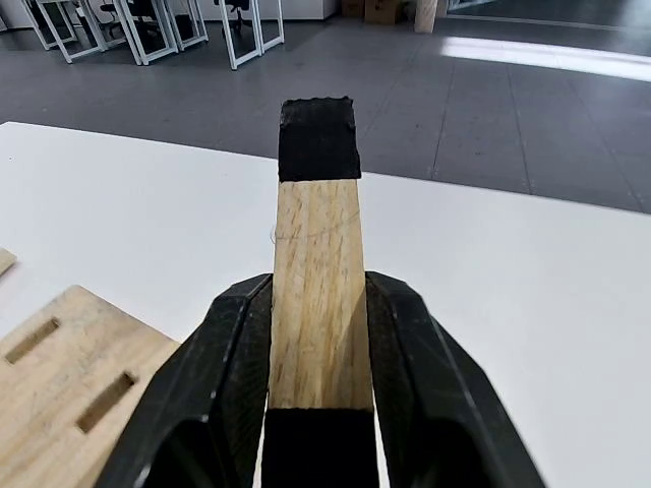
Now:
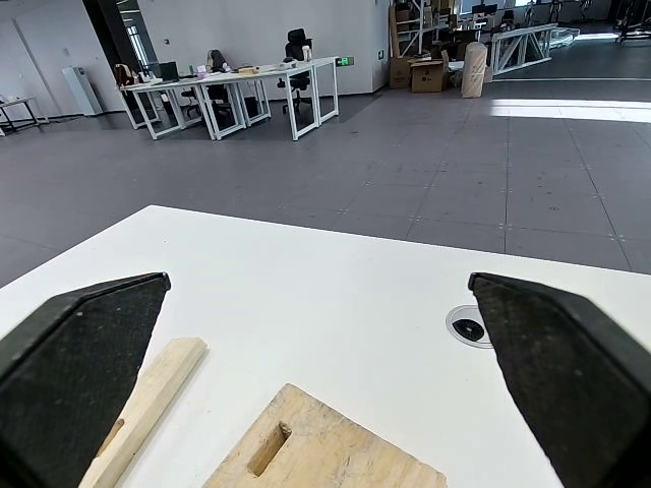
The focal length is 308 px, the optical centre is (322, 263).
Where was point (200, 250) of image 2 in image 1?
[47, 169]
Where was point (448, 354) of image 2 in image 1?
[258, 259]
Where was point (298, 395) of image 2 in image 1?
[81, 295]
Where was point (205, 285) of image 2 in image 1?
[40, 203]
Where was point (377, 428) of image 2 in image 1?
[166, 323]
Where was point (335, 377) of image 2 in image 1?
[142, 283]
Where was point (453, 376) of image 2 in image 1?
hidden
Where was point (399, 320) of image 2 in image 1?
[225, 232]
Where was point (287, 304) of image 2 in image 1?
[120, 220]
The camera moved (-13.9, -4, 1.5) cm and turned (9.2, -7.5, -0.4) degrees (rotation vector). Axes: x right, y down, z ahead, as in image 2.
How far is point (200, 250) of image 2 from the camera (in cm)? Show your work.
Match in image 1: (47, 169)
Lens distortion: small
With the camera's turn undone = (47, 169) rotated by (-9.2, 7.5, 0.4) degrees = (120, 226)
Parallax in x = 120 − 200 = -80 px
Pixels from centre = 120 − 322 = -202 px
Depth = (focal length × move right − pixels from centre × move ahead) ÷ parallax = (308 × (-13.9) − (-202) × 1.5) ÷ (-80) = (-4281.2 − (-303)) ÷ (-80) = -3978.2 ÷ (-80) = 49.7 cm
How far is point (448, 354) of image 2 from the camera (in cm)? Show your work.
Match in image 1: (258, 259)
Lens distortion: small
With the camera's turn undone = (258, 259) rotated by (-9.2, 7.5, 0.4) degrees = (299, 308)
Parallax in x = 299 − 448 = -149 px
Pixels from centre = 299 − 322 = -23 px
Depth = (focal length × move right − pixels from centre × move ahead) ÷ parallax = (308 × (-13.9) − (-23) × 1.5) ÷ (-149) = (-4281.2 − (-34.5)) ÷ (-149) = -4246.7 ÷ (-149) = 28.5 cm
